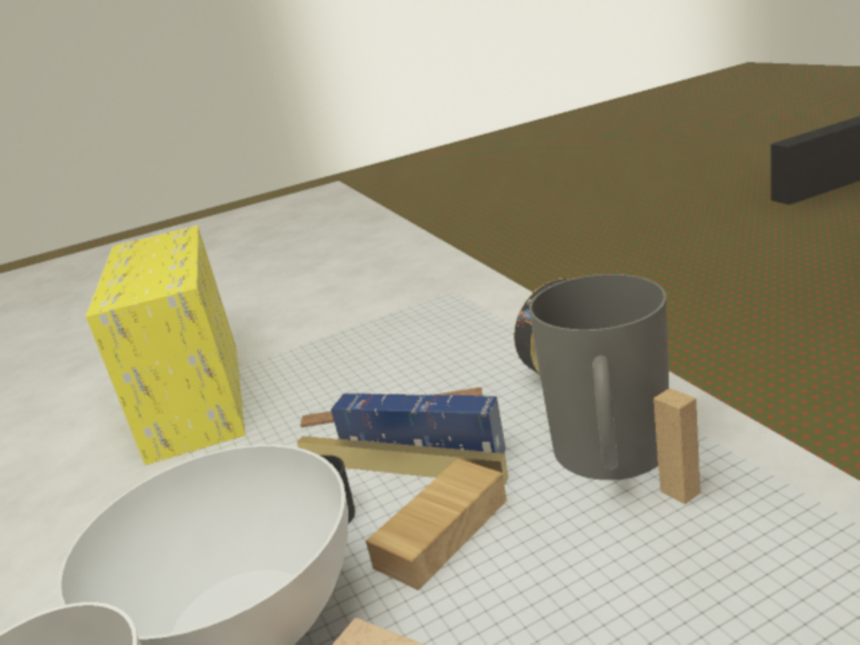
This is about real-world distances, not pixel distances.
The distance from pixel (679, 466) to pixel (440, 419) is 0.170m.
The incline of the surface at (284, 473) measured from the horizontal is 77°.
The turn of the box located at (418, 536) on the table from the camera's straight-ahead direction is 44°.
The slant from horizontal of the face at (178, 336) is 90°.
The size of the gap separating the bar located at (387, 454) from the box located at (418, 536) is 0.006m.
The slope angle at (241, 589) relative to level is 0°.
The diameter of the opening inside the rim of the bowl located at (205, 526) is 0.155m.
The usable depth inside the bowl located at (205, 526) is 0.071m.
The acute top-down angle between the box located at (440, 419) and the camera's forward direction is 66°.
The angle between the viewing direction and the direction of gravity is 66°.
